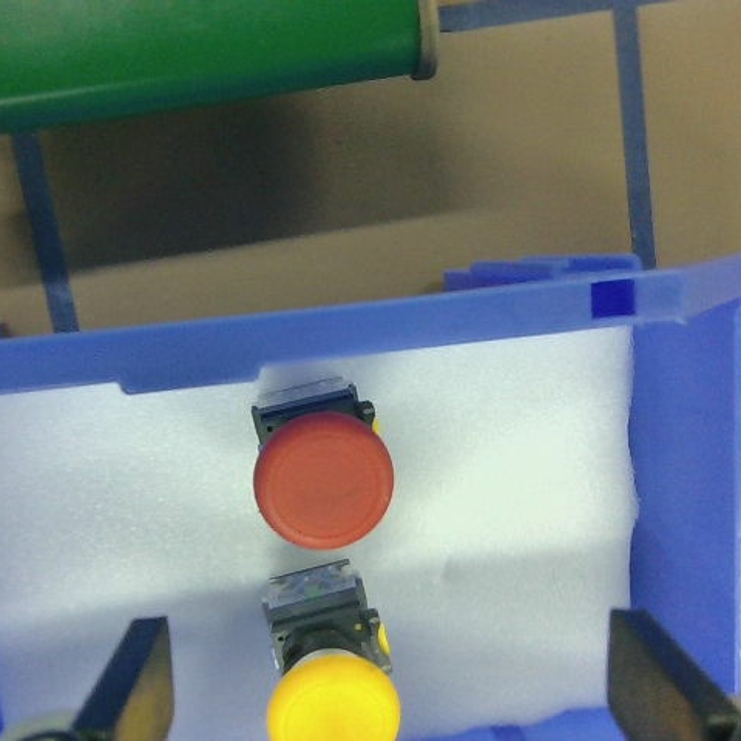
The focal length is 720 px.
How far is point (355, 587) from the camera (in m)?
0.25
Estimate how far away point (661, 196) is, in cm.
29.4
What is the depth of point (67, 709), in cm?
27.8
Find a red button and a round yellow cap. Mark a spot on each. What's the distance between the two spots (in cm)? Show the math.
Red button: pixel (323, 474), depth ≈ 19.2 cm
Round yellow cap: pixel (337, 695), depth ≈ 20.0 cm
Offset in the image plane ≈ 6.3 cm
Depth offset = 20.0 - 19.2 = 0.8 cm
Distance = √(offset in the image plane² + depth offset²) = √(6.3² + 0.8²) = 6.4 cm
